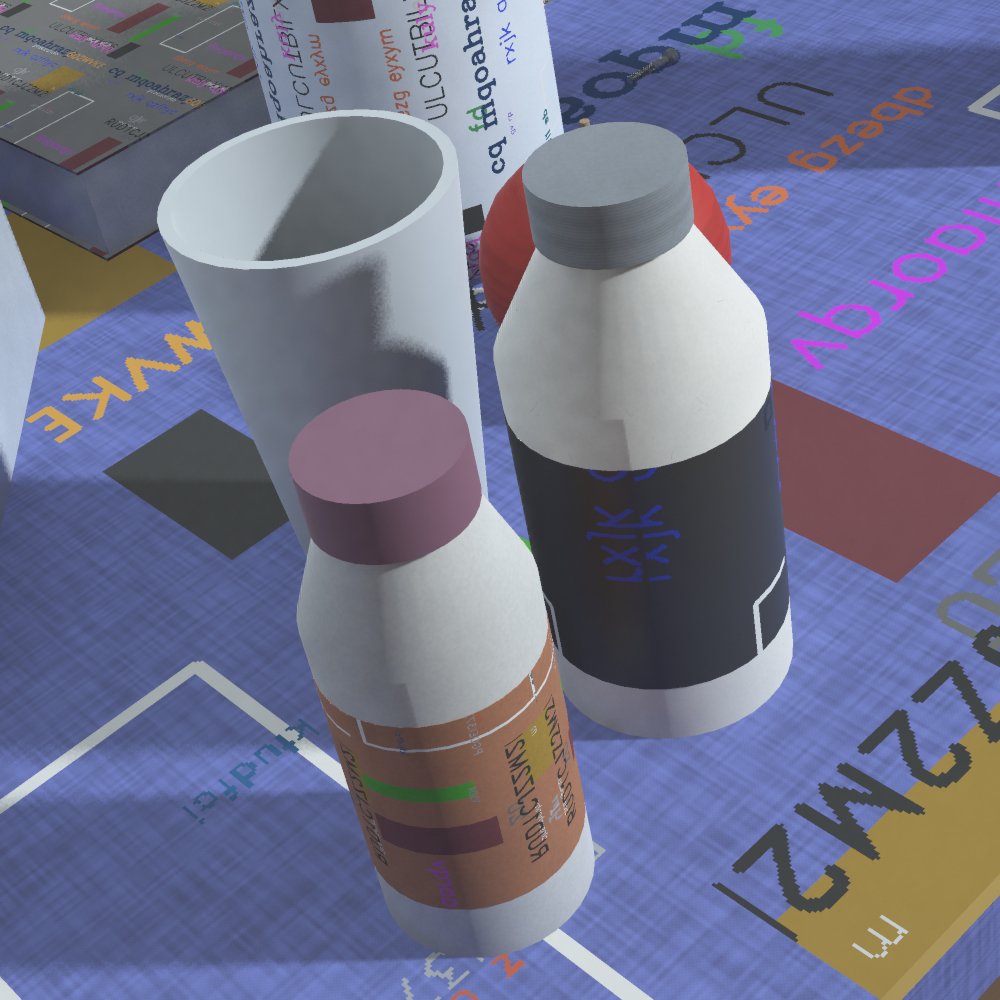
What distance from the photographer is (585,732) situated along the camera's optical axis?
38.7 cm

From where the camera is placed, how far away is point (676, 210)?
1.049 feet

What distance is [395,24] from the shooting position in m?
0.471

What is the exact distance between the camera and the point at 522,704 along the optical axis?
312 mm

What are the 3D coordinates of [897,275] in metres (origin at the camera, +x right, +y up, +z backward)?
(0.110, 0.062, -0.500)

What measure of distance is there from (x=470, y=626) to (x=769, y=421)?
0.280ft

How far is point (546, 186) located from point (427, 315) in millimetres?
65

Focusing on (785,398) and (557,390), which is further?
(785,398)

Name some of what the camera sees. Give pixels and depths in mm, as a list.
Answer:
- cup (334, 299): 364 mm

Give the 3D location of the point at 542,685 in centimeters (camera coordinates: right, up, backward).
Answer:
(0.7, -3.3, -31.7)

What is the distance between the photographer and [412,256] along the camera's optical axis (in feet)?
1.205

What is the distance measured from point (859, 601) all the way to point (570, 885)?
0.102 m

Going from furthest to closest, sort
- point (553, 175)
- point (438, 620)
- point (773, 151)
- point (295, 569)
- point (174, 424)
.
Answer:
point (773, 151), point (174, 424), point (295, 569), point (553, 175), point (438, 620)

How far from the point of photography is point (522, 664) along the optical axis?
30.8 centimetres

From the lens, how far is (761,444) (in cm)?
34.8

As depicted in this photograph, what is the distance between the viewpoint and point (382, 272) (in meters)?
0.364

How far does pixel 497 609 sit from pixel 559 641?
0.083m

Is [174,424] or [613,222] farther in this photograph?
[174,424]
